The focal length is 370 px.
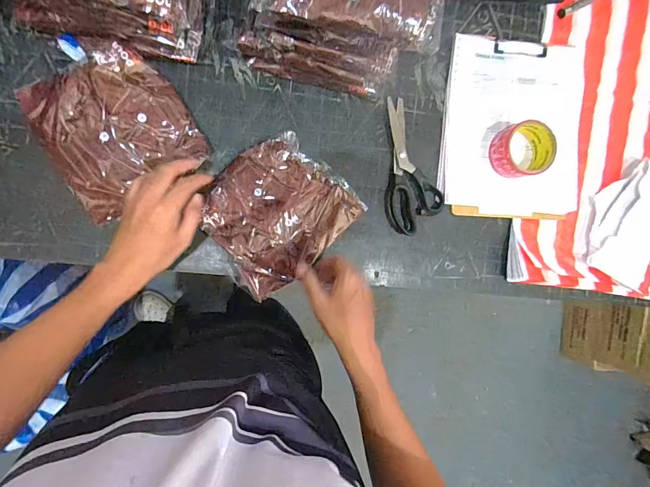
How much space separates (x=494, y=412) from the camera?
161.8cm

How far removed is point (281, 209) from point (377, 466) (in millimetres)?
345

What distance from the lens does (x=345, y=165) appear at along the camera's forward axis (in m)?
0.605

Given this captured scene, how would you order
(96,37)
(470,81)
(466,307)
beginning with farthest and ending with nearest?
(466,307) → (470,81) → (96,37)

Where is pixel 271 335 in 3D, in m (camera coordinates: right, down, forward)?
(-0.079, 0.134, 0.537)

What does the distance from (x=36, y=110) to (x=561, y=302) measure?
5.902 feet

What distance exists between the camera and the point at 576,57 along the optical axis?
2.145 ft

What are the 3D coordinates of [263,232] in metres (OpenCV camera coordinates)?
(-0.091, -0.016, 0.537)

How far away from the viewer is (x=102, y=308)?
0.402m

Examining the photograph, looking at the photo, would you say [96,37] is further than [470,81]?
No

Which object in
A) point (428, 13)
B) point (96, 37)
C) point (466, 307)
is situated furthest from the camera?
point (466, 307)

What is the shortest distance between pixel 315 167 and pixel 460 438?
1518 millimetres

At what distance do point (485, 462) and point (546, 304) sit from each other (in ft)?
2.329

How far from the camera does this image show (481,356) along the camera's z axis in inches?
64.71

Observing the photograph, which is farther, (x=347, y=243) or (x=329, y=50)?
(x=347, y=243)

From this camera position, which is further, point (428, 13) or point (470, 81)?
point (470, 81)

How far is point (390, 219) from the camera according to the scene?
62.0 cm

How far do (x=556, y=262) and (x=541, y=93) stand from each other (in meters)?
0.291

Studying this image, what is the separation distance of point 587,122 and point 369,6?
1.587 feet

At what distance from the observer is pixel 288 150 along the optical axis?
55.9 cm

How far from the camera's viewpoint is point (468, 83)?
631mm

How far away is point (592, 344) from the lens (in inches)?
60.24

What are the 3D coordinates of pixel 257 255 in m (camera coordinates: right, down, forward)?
(-0.100, 0.017, 0.541)
